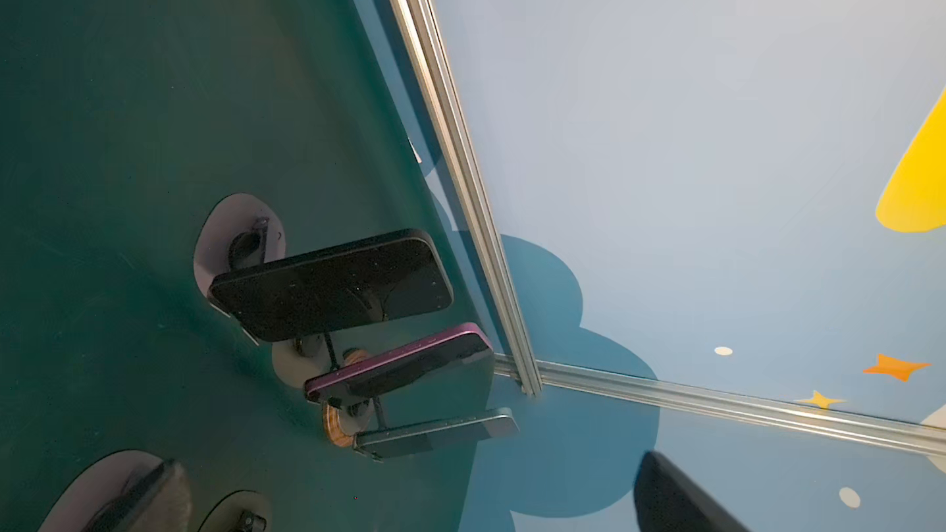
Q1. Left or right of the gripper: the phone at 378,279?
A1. Left

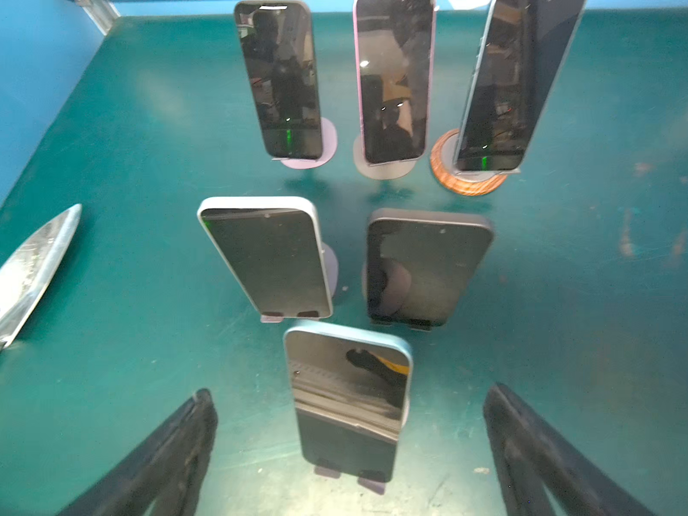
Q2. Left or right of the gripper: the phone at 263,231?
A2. Left

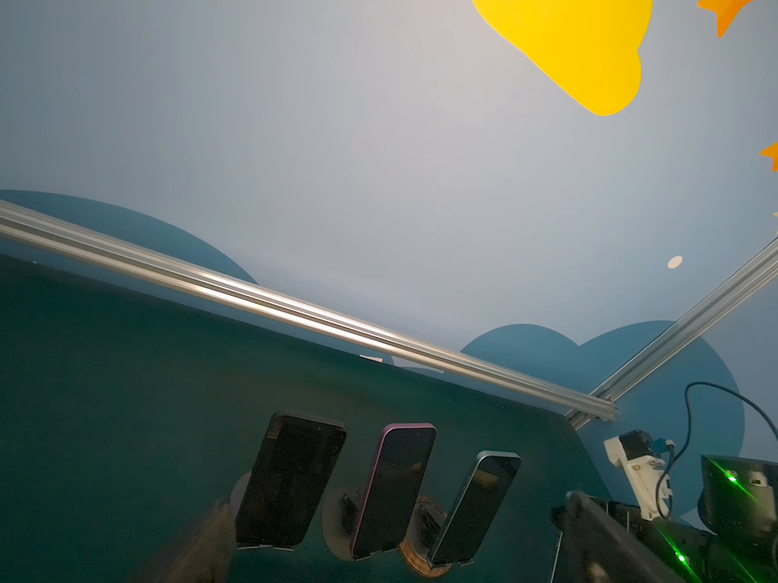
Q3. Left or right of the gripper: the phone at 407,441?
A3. Right

